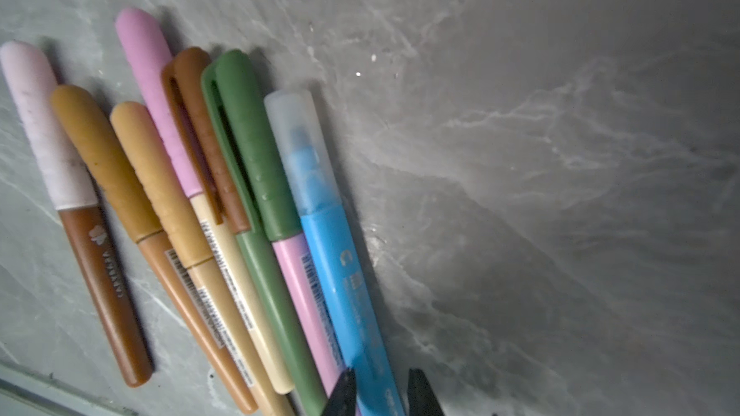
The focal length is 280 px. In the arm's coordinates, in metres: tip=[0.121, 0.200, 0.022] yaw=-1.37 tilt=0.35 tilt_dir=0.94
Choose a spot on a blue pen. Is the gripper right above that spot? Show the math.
Blue pen: at (290, 105)
Going straight down, the gripper lands at: (386, 351)
Offset right in the image ~ -0.029 m
Offset up in the image ~ 0.084 m
Image right, in the arm's axes = (cos(yaw), sin(yaw)) = (cos(-1.37), sin(-1.37)) = (0.199, -0.980)
Image up, in the arm's axes = (-sin(yaw), cos(yaw)) = (0.980, 0.199)
Move = offset right * image right + offset up * image up = -0.029 * (0.199, -0.980) + 0.084 * (0.980, 0.199) = (0.077, 0.045) m
New position = tip + move = (0.121, 0.200) + (0.077, 0.045) = (0.198, 0.245) m
Distance to move = sqrt(0.077**2 + 0.045**2) = 0.089 m
Lined up (within 0.02 m)? 0.089 >= 0.02, so no
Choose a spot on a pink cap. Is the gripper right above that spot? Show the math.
Pink cap: at (146, 48)
Going straight down, the gripper lands at: (386, 351)
Offset right in the image ~ -0.078 m
Offset up in the image ~ 0.103 m
Image right, in the arm's axes = (cos(yaw), sin(yaw)) = (cos(-1.37), sin(-1.37)) = (0.199, -0.980)
Image up, in the arm's axes = (-sin(yaw), cos(yaw)) = (0.980, 0.199)
Move = offset right * image right + offset up * image up = -0.078 * (0.199, -0.980) + 0.103 * (0.980, 0.199) = (0.085, 0.097) m
New position = tip + move = (0.121, 0.200) + (0.085, 0.097) = (0.206, 0.297) m
Distance to move = sqrt(0.085**2 + 0.097**2) = 0.129 m
Lined up (within 0.02 m)? 0.129 >= 0.02, so no
